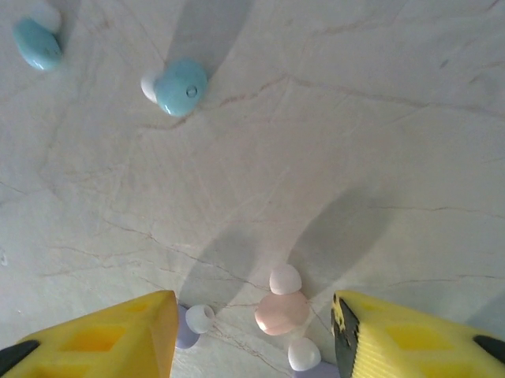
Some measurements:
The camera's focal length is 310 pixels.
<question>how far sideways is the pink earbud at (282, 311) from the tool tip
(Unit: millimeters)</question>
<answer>12 to the right</answer>
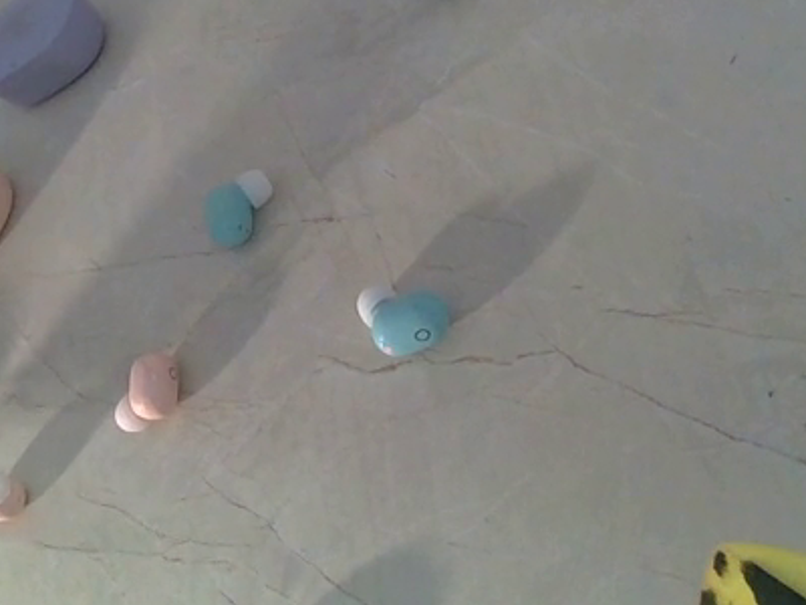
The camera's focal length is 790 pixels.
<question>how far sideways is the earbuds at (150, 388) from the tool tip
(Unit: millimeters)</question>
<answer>47 to the left</answer>
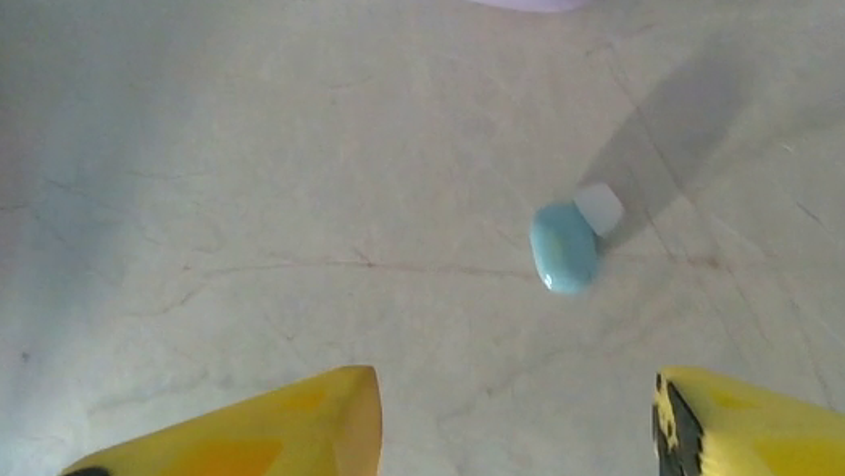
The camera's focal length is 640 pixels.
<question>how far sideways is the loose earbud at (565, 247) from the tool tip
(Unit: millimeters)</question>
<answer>12 to the right</answer>
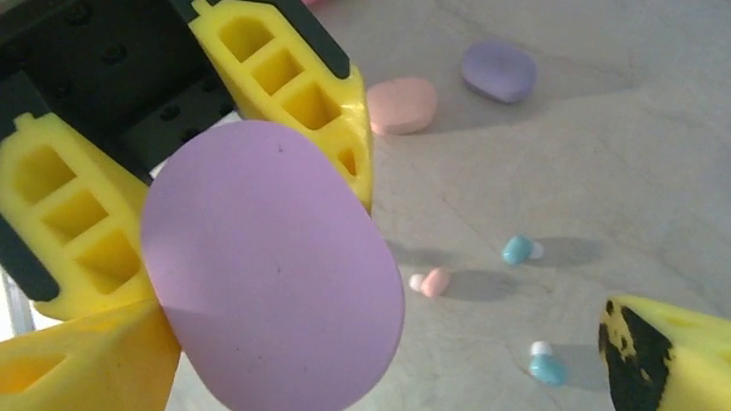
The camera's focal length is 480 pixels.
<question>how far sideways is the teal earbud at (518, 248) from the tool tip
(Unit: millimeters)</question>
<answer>92 to the right</answer>
